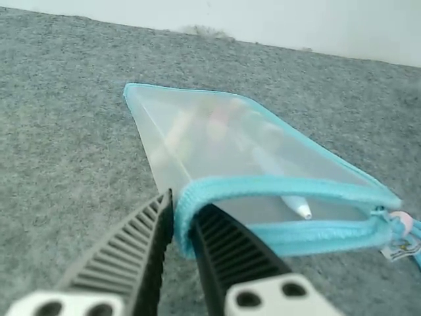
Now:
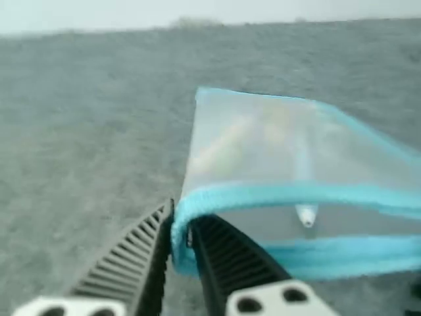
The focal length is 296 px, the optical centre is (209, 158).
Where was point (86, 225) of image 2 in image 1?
[74, 215]
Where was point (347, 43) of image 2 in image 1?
[348, 79]
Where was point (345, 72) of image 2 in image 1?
[343, 105]
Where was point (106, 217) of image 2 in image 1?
[96, 210]
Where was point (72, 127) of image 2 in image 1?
[71, 113]
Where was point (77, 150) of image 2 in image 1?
[74, 137]
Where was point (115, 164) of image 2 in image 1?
[112, 157]
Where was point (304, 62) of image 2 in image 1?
[307, 90]
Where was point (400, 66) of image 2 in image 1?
[395, 109]
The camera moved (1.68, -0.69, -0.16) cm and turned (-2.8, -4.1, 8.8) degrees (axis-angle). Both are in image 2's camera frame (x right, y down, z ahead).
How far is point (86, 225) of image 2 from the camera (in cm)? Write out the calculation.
Same point in image 1: (74, 215)
Lens distortion: small
Without the rotation = (74, 215) rotated by (2.8, 4.1, -8.8) degrees = (109, 216)
Parallax in x = 109 − 86 = 23 px
Pixels from centre = 109 − 209 = -100 px
Depth = (focal length × move right − pixels from centre × move ahead) ÷ parallax = (296 × 1.68 − (-100) × (-0.16)) ÷ 23 = (497.28 − 16) ÷ 23 = 481.28 ÷ 23 = 20.9 cm
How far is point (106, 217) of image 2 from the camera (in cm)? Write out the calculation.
Same point in image 1: (96, 210)
Lens distortion: small
Without the rotation = (96, 210) rotated by (2.8, 4.1, -8.8) degrees = (128, 209)
Parallax in x = 128 − 106 = 22 px
Pixels from centre = 128 − 209 = -81 px
Depth = (focal length × move right − pixels from centre × move ahead) ÷ parallax = (296 × 1.68 − (-81) × (-0.16)) ÷ 22 = (497.28 − 12.96) ÷ 22 = 484.32 ÷ 22 = 22.0 cm
